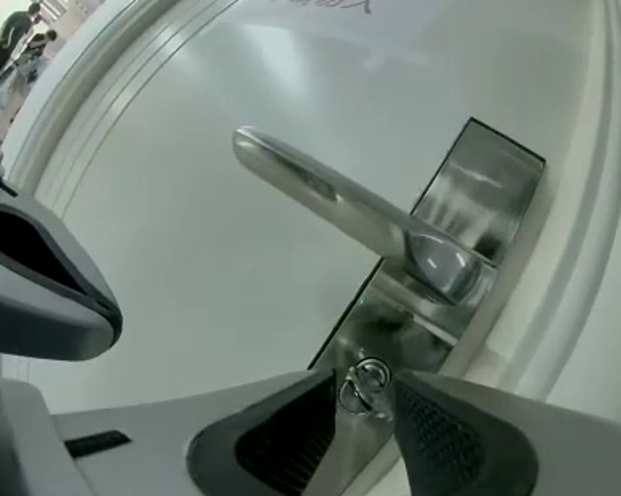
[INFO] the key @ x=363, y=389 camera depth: 0.129 m
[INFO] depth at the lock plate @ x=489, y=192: 0.133 m
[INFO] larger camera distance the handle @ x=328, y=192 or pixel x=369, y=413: pixel x=369, y=413
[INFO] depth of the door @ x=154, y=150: 0.252 m
